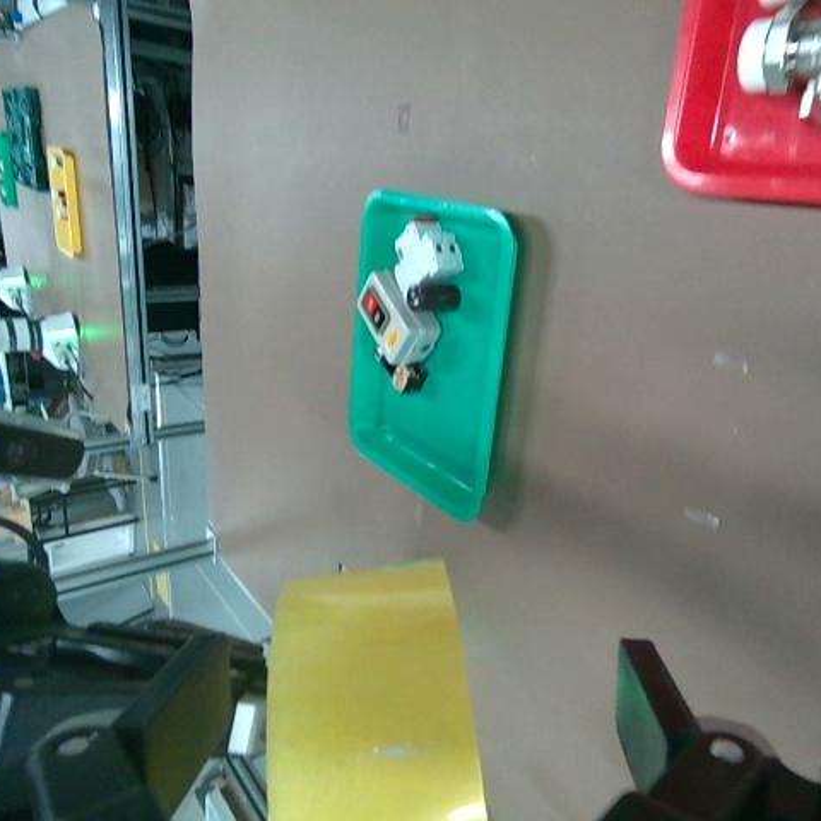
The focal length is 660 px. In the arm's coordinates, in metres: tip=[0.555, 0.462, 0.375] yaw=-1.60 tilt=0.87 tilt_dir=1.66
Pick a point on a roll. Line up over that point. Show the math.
Roll: at (372, 693)
Spot straight below the gripper: (461, 639)
Gap right in the image ≈ -0.011 m
Gap up in the image ≈ -0.011 m
Image right, in the arm's axes = (cos(yaw), sin(yaw)) = (cos(-1.60), sin(-1.60)) = (-0.029, -1.000)
Image up, in the arm's axes = (-sin(yaw), cos(yaw)) = (1.000, -0.029)
Move = gap right · image right + gap up · image up = -0.011 · (-0.029, -1.000) + (-0.011) · (1.000, -0.029) = (-0.011, 0.011) m
Goal = tip + move = (0.555, 0.462) + (-0.011, 0.011) = (0.544, 0.473) m
Distance to move = √((-0.011)² + 0.011²) = 0.016 m
Already lined up (within 0.02 m)? 0.016 < 0.02, so yes
